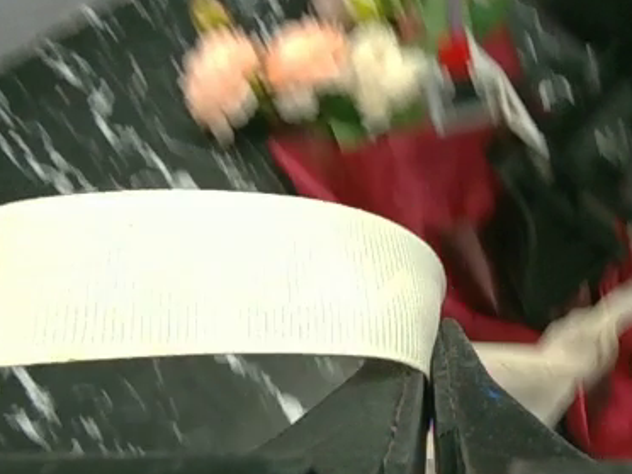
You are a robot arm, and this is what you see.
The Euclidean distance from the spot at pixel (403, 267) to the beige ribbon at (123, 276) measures 4.0 centimetres.
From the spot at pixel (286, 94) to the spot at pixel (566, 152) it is 20.4 centimetres.
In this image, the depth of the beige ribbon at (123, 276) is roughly 9.6 centimetres.
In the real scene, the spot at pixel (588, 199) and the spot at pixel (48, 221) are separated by 36.8 centimetres, point to point.
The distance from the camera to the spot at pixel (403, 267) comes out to 11.1 centimetres.
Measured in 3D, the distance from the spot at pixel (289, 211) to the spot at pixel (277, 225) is 0.3 centimetres.
